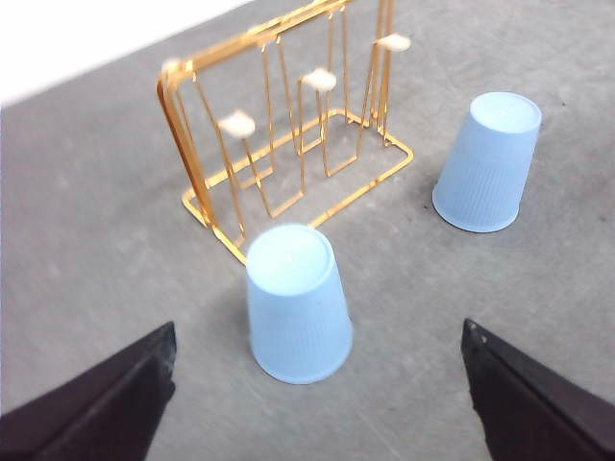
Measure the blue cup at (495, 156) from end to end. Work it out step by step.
Actual size ~ 12.5 cm
Edge pixels: (464, 228), (521, 96)
Size in pixels = sqrt((521 - 464)**2 + (228 - 96)**2) = 144 px
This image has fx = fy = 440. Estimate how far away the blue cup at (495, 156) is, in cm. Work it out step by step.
Distance from the camera = focal length * actual size / size in pixels = 440 * 12.5 / 144 = 38.2 cm
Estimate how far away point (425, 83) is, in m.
0.584
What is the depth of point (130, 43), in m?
0.666
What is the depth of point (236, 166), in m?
0.496
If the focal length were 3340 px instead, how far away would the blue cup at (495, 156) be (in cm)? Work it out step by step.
Distance from the camera = focal length * actual size / size in pixels = 3340 * 12.5 / 144 = 289.9 cm
